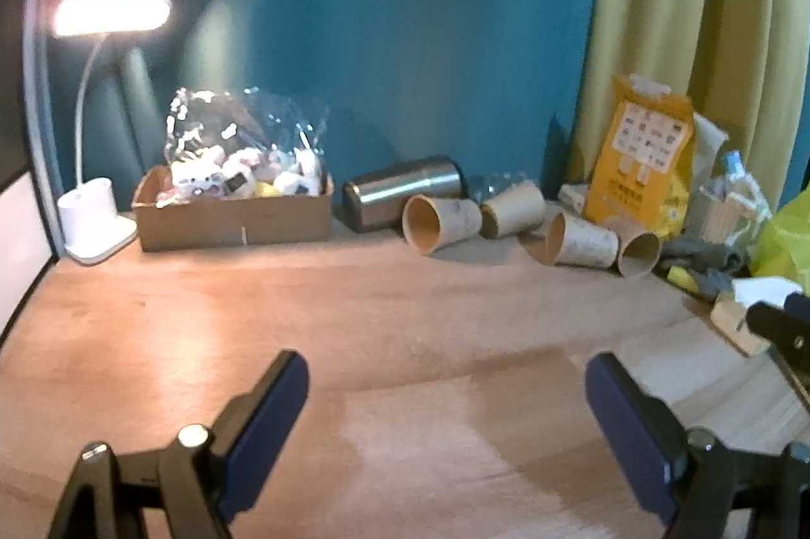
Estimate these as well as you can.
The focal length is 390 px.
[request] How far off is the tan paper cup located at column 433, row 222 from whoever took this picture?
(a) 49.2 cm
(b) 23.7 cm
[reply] a
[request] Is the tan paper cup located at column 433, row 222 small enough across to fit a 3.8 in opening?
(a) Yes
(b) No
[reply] a
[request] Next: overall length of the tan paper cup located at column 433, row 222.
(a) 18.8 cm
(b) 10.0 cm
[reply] b
